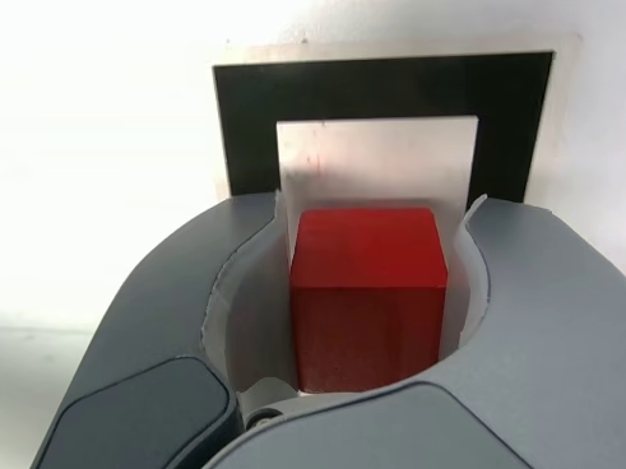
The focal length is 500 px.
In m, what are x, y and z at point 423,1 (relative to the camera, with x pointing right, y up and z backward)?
(0.030, 0.063, -0.137)

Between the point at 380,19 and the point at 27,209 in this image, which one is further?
the point at 27,209

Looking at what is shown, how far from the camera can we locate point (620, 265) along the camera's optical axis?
0.18m

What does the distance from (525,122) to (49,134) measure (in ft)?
0.50

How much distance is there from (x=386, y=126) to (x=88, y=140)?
9.9 cm

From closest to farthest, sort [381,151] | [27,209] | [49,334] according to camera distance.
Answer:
[381,151] → [27,209] → [49,334]

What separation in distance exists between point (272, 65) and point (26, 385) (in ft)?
0.65

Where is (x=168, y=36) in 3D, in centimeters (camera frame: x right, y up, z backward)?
(-4.3, 5.9, -14.5)

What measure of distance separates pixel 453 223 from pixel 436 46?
59 millimetres

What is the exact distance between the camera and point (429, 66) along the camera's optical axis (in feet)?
0.48

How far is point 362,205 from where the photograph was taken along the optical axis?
170 millimetres

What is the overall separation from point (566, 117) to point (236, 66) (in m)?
0.10

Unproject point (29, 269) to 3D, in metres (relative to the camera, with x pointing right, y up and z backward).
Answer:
(-0.116, -0.014, -0.195)

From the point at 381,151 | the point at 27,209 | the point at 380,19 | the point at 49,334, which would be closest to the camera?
the point at 380,19

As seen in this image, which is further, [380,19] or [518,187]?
[518,187]

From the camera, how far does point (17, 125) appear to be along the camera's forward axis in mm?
163

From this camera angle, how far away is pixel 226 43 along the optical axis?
145mm

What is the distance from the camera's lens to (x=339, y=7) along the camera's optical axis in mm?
139

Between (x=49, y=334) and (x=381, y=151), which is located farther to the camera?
(x=49, y=334)

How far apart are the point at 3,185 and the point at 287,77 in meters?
0.11

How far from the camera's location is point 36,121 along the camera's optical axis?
16.1 centimetres

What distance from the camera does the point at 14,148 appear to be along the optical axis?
0.549ft

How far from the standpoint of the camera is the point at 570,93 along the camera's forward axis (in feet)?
0.48
